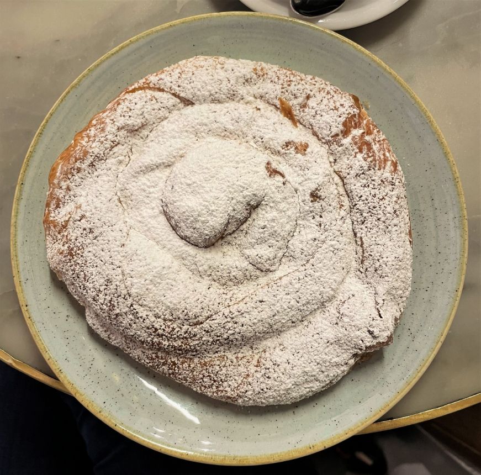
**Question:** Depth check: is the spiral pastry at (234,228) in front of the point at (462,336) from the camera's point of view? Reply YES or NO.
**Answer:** YES

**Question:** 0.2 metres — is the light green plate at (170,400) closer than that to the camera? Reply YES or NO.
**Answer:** NO

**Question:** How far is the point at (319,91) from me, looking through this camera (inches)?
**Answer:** 14.2 inches

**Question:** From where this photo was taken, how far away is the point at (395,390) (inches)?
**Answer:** 14.7 inches

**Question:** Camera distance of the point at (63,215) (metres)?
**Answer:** 0.357 metres

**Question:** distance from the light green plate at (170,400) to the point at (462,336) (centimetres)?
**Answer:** 18.7 centimetres

